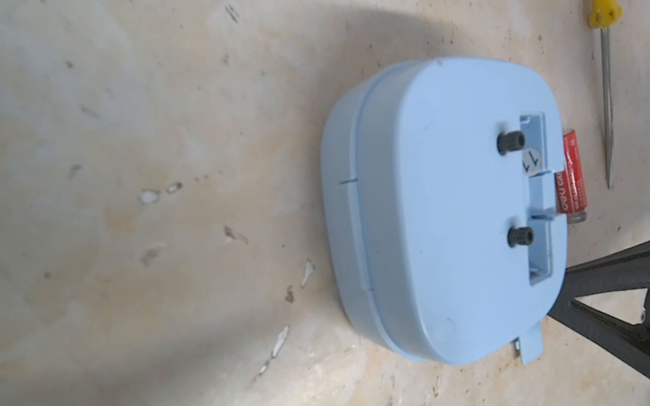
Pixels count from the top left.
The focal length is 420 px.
What is the depth separation between the spot at pixel [51, 87] and the spot at pixel [593, 284], the farther of the two? In cm, please. A rough figure will do.
About 8 cm
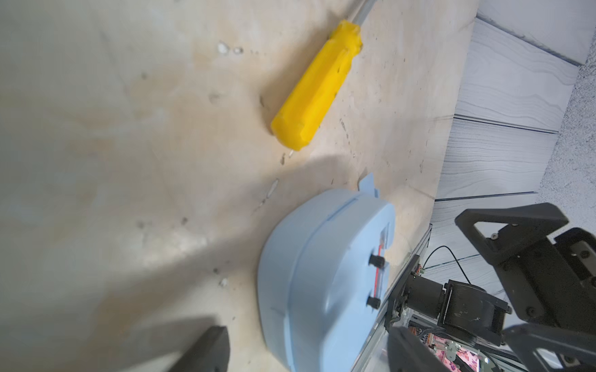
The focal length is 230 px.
What is the depth separation between the spot at pixel [260, 27] and the spot at pixel [439, 216], the farther of the two? In cm, please. A rough figure will do.
About 60 cm
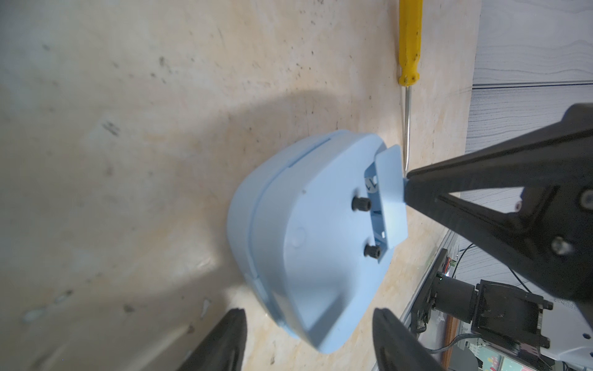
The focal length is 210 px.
What is the depth separation between the spot at pixel [137, 53] and the spot at pixel [226, 279], the farther of the two? In cm, please. A rough figure will do.
About 3 cm
